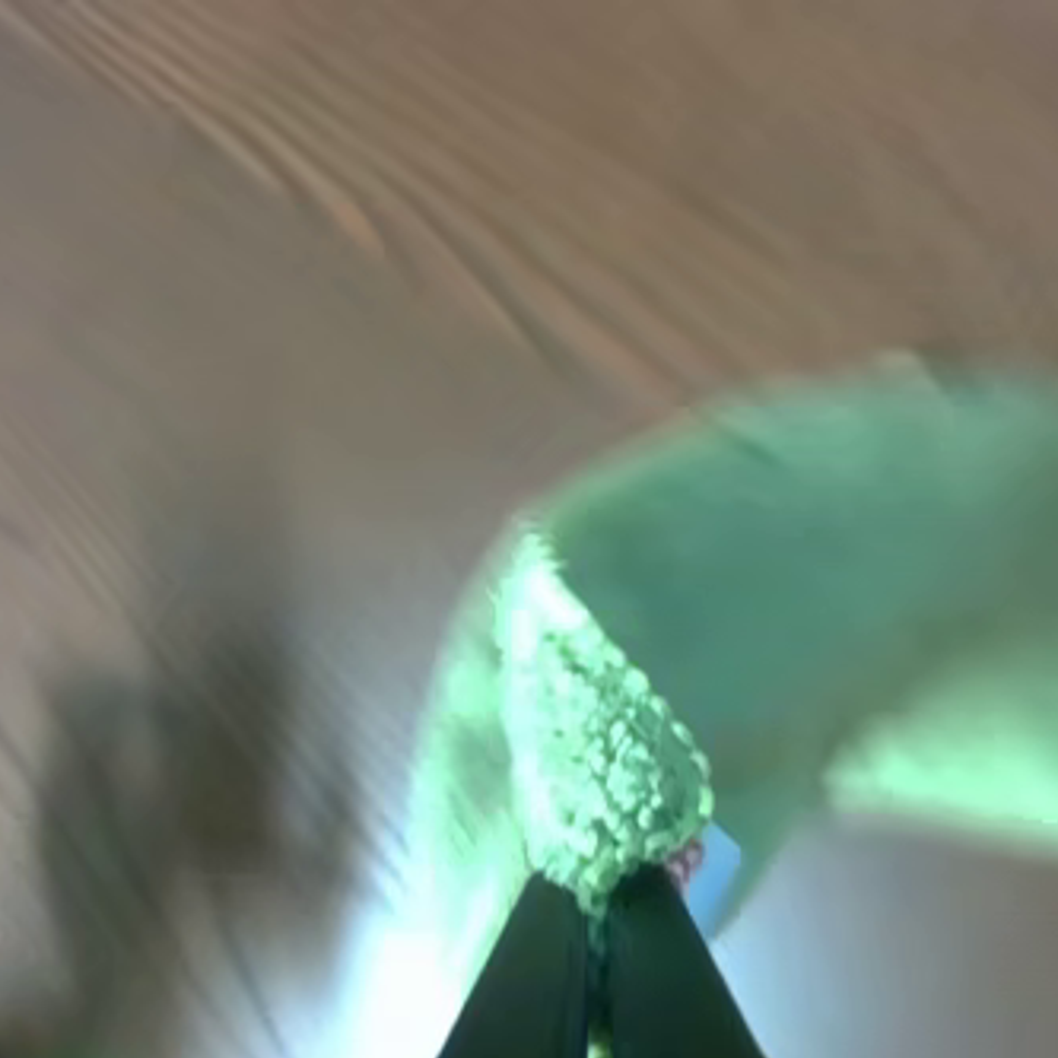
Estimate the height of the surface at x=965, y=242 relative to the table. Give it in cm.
The surface at x=965, y=242 is 0.0 cm above the table.
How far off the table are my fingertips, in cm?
To bring its tips level with the table, the hand must descend 21.5 cm.
